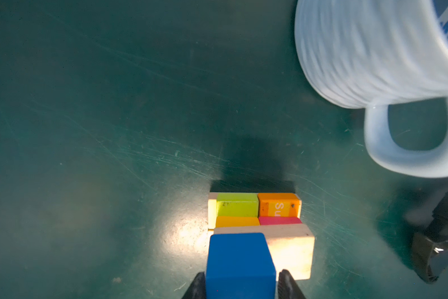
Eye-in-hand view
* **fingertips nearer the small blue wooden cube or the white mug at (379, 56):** the small blue wooden cube
